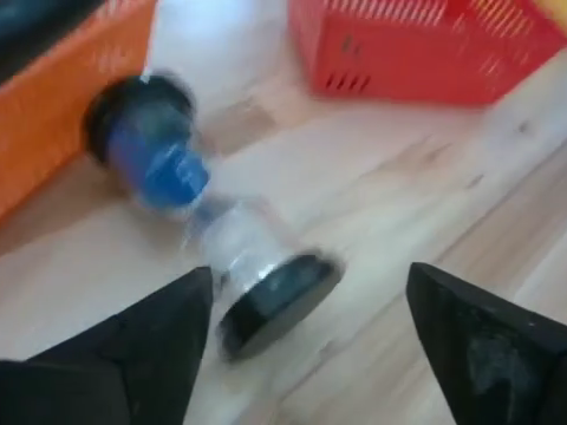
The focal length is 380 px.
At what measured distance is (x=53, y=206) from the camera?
150mm

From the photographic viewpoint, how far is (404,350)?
0.148 m

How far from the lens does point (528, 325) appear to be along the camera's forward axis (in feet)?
0.224

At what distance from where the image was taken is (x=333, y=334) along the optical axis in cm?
14.5

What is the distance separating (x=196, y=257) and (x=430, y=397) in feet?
0.335

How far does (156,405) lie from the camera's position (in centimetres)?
6.8

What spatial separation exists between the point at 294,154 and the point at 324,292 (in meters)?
0.088

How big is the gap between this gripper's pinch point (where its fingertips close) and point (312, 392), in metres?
0.048

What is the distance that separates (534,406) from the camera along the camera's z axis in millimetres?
61

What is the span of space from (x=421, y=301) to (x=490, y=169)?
6.23 inches

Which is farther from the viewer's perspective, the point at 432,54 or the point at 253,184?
the point at 432,54

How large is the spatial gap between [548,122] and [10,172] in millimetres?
315

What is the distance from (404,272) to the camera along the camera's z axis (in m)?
0.168

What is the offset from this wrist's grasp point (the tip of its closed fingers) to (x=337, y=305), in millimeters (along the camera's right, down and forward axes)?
(12, 17, 43)

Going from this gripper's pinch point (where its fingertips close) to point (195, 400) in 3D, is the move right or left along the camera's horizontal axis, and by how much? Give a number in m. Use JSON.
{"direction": "left", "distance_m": 0.038}

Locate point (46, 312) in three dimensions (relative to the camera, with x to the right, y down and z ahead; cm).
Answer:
(-8.0, 3.4, 12.7)

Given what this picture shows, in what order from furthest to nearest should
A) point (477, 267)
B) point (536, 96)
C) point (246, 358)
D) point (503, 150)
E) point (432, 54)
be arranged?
point (536, 96) → point (503, 150) → point (432, 54) → point (477, 267) → point (246, 358)

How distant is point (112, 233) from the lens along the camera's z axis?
149mm

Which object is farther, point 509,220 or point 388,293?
point 509,220

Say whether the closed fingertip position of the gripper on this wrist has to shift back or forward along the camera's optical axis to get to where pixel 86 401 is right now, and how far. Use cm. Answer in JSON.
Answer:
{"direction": "back", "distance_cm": 6.2}

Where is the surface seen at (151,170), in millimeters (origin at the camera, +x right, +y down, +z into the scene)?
(-46, -14, 132)

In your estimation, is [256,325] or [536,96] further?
[536,96]

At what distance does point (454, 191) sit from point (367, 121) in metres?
0.062

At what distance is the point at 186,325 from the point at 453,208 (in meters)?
0.160

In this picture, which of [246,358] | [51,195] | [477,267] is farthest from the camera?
[477,267]

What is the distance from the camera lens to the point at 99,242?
5.74 inches

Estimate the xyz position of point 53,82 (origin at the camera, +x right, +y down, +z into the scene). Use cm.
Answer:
(-7.6, -4.3, 12.5)
